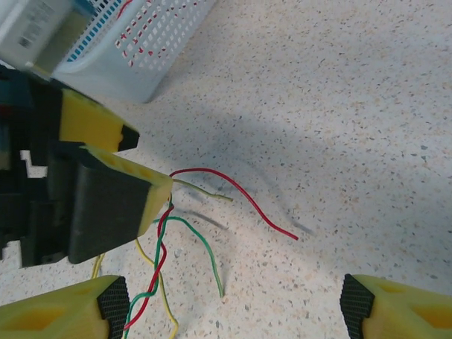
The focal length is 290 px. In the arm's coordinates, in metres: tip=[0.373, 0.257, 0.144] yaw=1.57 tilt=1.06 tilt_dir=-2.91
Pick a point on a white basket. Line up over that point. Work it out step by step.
White basket: pixel (121, 56)
Spot straight below the gripper: (308, 326)
Error right in the image ≈ -0.147 m
Error up in the image ≈ 0.264 m
Image right, in the arm's axes = (cos(yaw), sin(yaw)) = (cos(1.57), sin(1.57)) = (0.001, 1.000)
Image up, in the arm's axes = (-sin(yaw), cos(yaw)) = (-1.000, 0.001)
Move = error right × image right + error up × image up = -0.147 × (0.001, 1.000) + 0.264 × (-1.000, 0.001) = (-0.264, -0.147) m
New position = tip + move = (0.373, 0.257) + (-0.264, -0.147) = (0.109, 0.110) m
Distance to move = √((-0.264)² + (-0.147)²) = 0.302 m
Lined up to begin with (within 0.02 m)? 0.302 ≥ 0.02, so no
